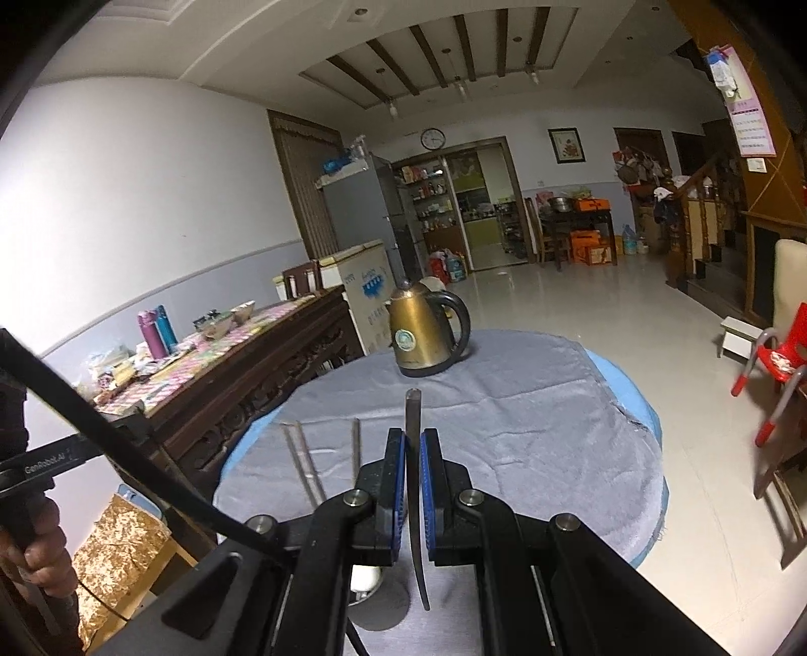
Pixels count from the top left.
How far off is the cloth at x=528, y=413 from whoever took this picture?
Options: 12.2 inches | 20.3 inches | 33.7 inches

20.3 inches

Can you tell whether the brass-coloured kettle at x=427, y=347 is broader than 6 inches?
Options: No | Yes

Yes

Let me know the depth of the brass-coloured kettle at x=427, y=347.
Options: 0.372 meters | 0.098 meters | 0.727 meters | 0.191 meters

0.727 meters

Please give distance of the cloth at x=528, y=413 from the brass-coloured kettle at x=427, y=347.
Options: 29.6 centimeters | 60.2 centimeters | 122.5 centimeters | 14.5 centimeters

29.6 centimeters

